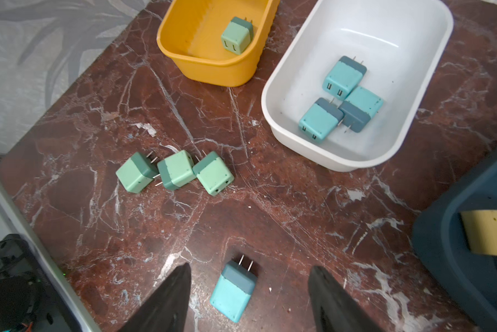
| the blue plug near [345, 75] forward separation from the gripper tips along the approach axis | 22.9 cm |
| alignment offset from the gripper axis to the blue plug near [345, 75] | right by 13.6 cm and up by 7.9 cm |
